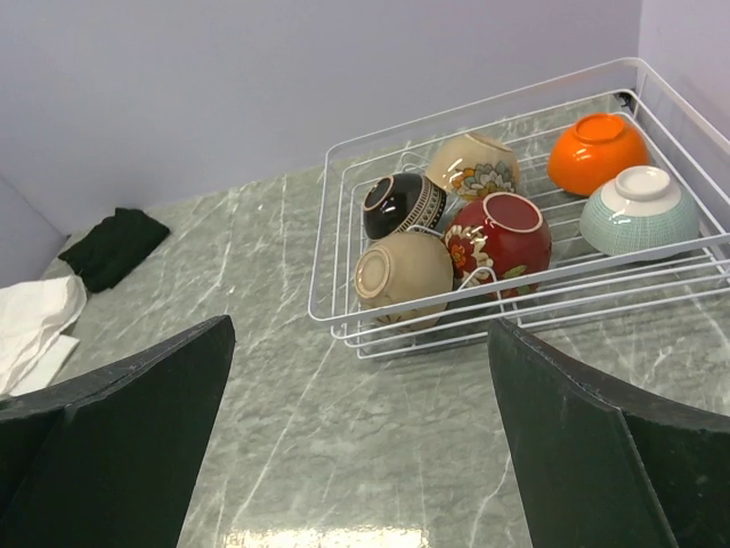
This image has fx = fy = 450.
Tell me how far into the scene the point at column 402, row 21 sits, measured from the camera. No need to be exact. 25 inches.
Tell me how far into the scene the point at column 67, row 418 sits, measured from the camera. No need to be exact. 3 inches.
Going by depth from the camera, is the point at column 483, row 352 the nearer one relative to the point at column 630, row 69? Yes.
